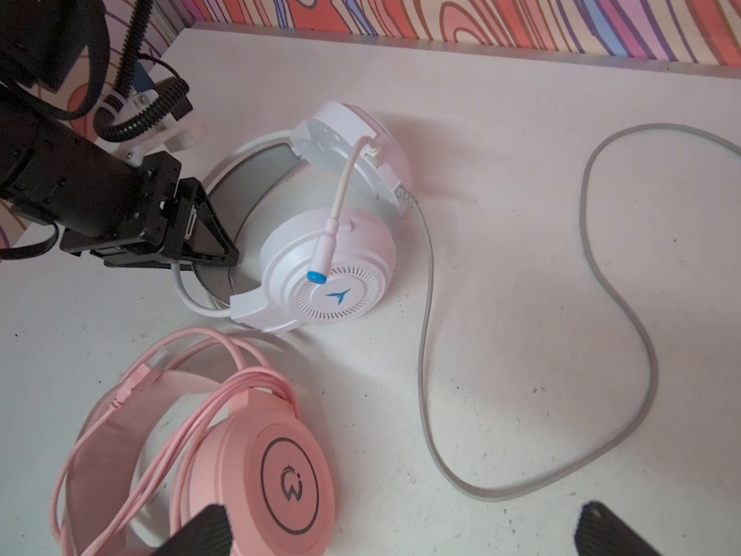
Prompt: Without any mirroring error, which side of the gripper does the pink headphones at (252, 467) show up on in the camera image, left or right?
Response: Left.

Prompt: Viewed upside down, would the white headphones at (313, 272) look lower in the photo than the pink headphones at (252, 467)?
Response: Yes.

